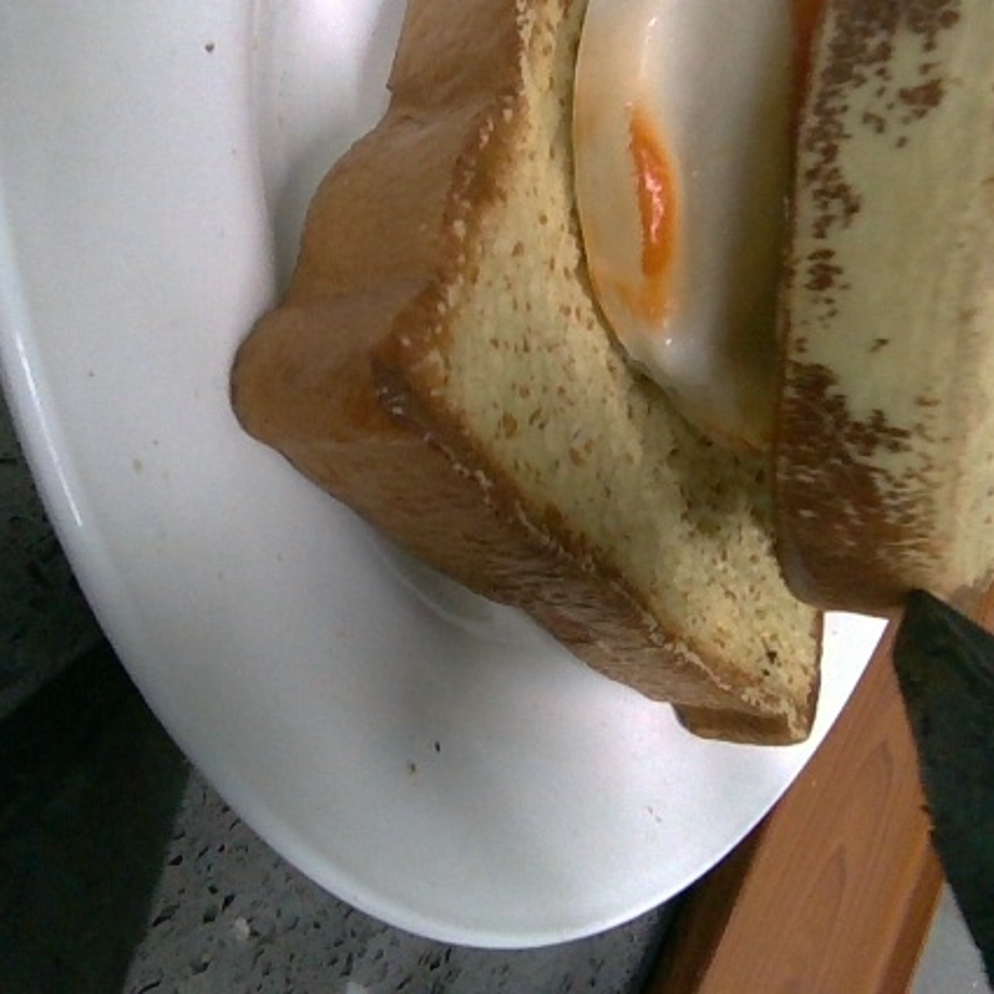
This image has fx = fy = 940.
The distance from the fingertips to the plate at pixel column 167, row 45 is 68mm.
